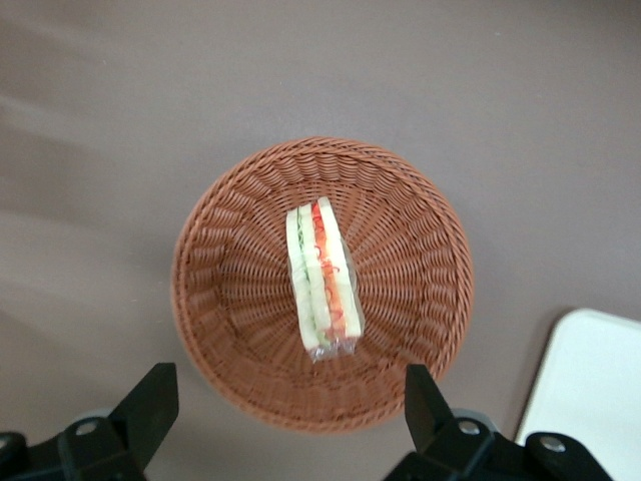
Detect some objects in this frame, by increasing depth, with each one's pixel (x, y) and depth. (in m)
1. wrapped sandwich: [331, 318]; 0.313 m
2. brown wicker basket: [233, 304]; 0.423 m
3. white tray: [587, 388]; 0.446 m

